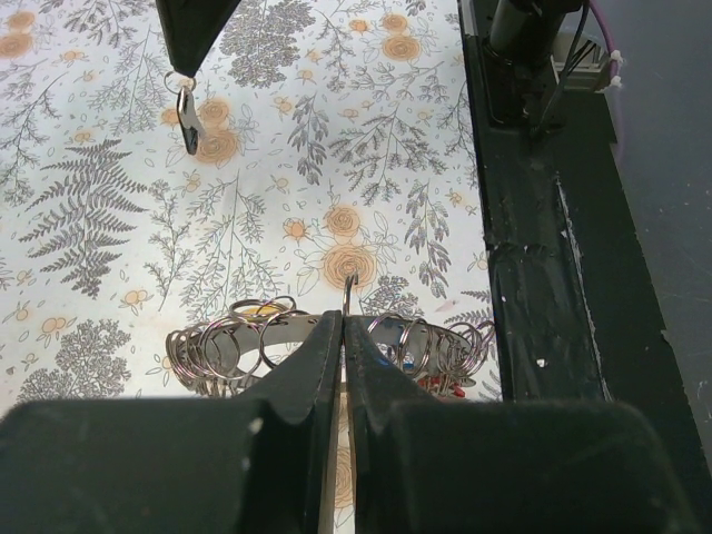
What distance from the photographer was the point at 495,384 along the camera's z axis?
29.7 cm

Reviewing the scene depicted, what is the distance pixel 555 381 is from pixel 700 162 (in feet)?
0.843

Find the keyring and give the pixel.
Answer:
[235,339]

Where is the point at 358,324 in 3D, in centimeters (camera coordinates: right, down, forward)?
(0.3, 1.6, 13.2)

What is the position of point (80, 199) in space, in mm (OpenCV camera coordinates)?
(-224, -60, 363)

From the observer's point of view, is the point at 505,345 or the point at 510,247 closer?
the point at 505,345

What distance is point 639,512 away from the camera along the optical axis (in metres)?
0.029

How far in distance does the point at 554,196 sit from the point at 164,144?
1.132 feet

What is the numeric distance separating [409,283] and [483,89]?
0.225 metres

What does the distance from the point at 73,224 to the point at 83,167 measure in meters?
0.059

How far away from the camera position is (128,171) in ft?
1.235

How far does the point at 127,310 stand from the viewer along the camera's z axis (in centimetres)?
32.0

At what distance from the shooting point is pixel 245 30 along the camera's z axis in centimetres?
46.0

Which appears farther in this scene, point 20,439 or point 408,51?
point 408,51

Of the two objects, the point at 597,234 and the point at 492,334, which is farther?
the point at 597,234

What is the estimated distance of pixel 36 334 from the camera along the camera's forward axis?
31.2 cm

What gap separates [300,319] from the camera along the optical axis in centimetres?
16.5

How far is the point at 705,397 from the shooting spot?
0.295 meters
